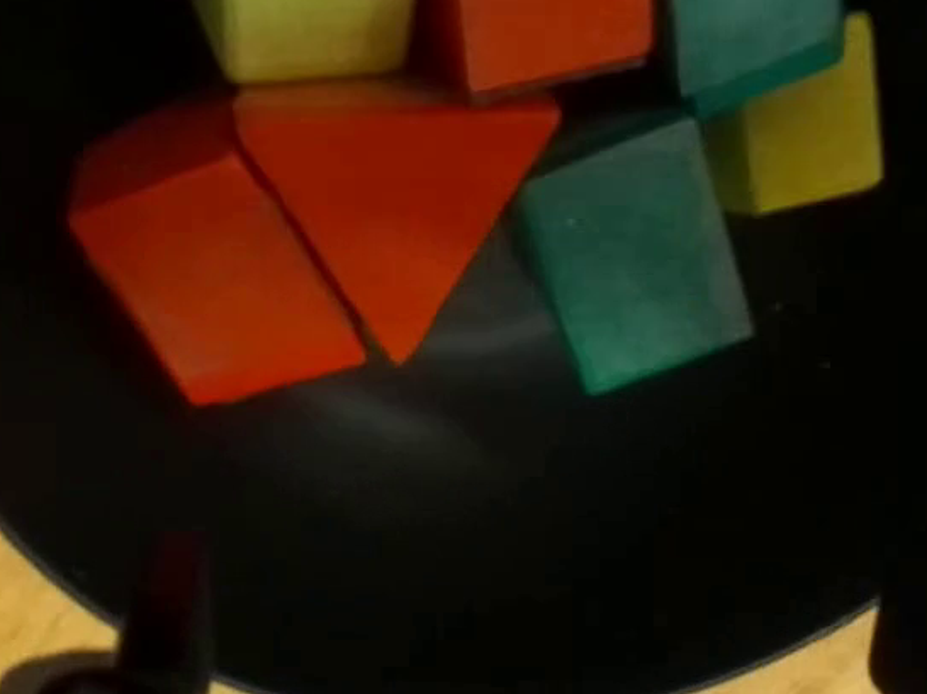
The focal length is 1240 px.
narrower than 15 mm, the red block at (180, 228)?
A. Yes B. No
B
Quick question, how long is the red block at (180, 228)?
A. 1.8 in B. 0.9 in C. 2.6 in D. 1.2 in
A
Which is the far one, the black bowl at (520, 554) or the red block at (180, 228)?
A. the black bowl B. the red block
A
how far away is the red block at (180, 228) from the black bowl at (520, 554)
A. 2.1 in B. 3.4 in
B
